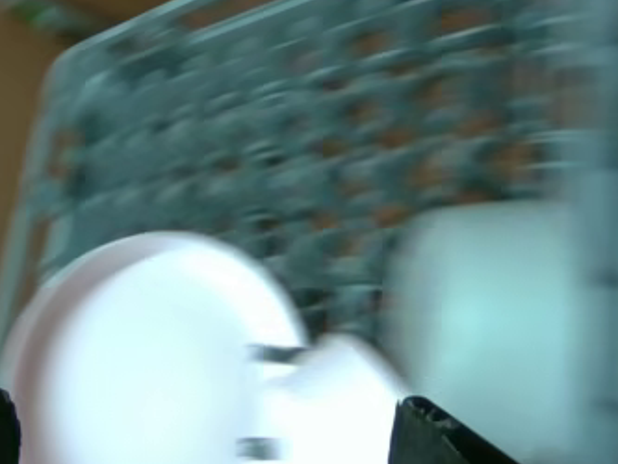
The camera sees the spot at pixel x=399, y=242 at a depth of three hundred ninety-three millimetres.
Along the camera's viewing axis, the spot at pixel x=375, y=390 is two hundred seventy millimetres out.
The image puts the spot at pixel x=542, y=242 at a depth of two hundred fifty-one millimetres.
